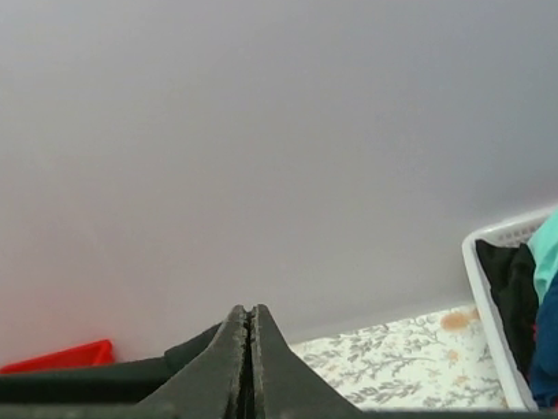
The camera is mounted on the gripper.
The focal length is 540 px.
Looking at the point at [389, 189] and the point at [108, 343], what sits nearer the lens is the point at [389, 189].
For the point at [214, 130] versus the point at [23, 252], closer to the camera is the point at [214, 130].
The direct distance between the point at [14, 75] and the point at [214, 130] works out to 11.5 in.
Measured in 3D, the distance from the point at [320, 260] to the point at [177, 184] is 9.7 in.
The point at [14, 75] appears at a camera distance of 29.4 in.
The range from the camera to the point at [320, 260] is 32.7 in.
